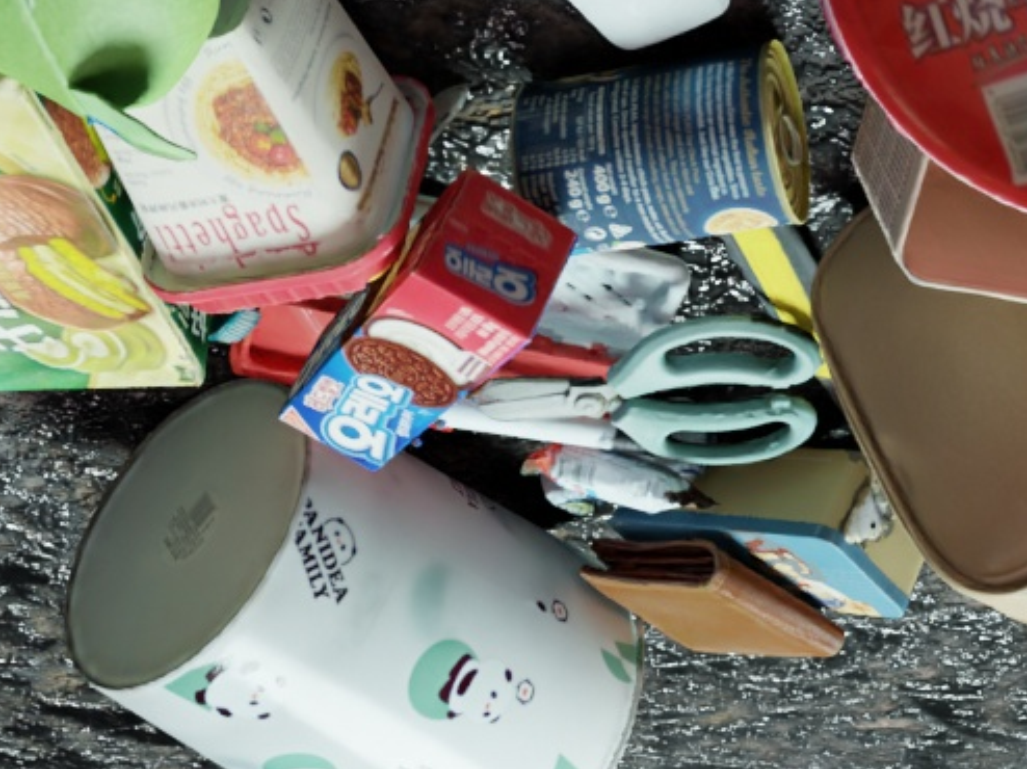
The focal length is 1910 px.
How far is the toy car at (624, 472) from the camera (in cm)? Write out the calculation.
Endpoints: (523, 472), (694, 472)
Real size ≈ 9.3 cm
Size in pixels = 694 - 523 = 171 px
Distance from the camera = focal length · real size / size in pixels = 1910 · 9.3 / 171 = 103.9 cm
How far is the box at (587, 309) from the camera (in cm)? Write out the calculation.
Endpoints: (228, 370), (689, 294)
Real size ≈ 22.9 cm
Size in pixels = √((689 - 228)² + (370 - 294)²) = 467 px
Distance from the camera = focal length · real size / size in pixels = 1910 · 22.9 / 467 = 93.7 cm
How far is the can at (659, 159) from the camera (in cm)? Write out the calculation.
Endpoints: (512, 176), (808, 134)
Real size ≈ 12.3 cm
Size in pixels = √((808 - 512)² + (176 - 134)²) = 299 px
Distance from the camera = focal length · real size / size in pixels = 1910 · 12.3 / 299 = 78.6 cm
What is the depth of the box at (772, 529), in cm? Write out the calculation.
Endpoints: (616, 513), (902, 616)
Real size ≈ 16.7 cm
Size in pixels = √((902 - 616)² + (616 - 513)²) = 304 px
Distance from the camera = focal length · real size / size in pixels = 1910 · 16.7 / 304 = 104.9 cm
